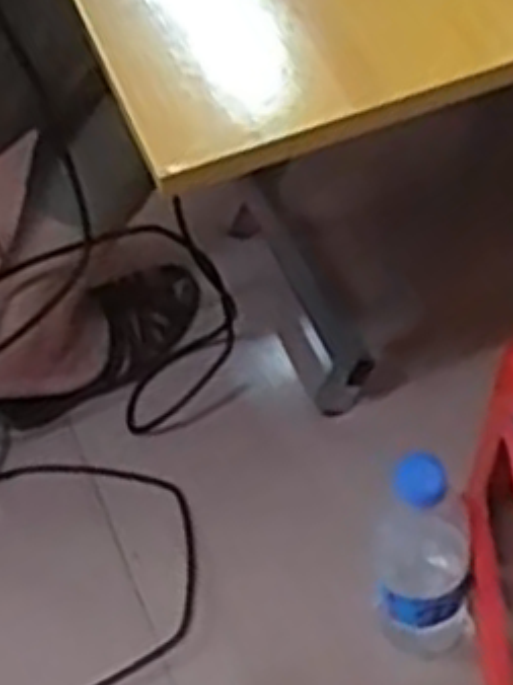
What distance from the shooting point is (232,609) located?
996 millimetres

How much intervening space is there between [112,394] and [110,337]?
5.0 cm

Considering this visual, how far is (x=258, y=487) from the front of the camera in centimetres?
106.6

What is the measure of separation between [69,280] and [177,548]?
0.233 metres

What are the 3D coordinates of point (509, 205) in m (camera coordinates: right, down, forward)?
(0.246, -0.133, 1.248)

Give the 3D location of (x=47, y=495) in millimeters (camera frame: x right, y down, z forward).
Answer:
(-164, 120, 1059)

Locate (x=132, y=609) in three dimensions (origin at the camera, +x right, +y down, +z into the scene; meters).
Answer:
(-0.091, 0.198, 1.000)

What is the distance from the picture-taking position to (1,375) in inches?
40.01

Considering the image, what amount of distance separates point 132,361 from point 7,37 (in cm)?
31.7

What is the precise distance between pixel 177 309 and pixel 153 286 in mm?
29

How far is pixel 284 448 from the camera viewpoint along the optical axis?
1.087 meters

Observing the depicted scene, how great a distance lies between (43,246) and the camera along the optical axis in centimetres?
101.5

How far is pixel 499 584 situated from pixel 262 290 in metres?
0.443

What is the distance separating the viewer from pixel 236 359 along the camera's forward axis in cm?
113.0

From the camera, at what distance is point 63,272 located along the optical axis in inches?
38.33

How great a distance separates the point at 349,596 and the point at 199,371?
24.3cm

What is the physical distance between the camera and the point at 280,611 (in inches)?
38.90

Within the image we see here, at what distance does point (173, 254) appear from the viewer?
114.3cm
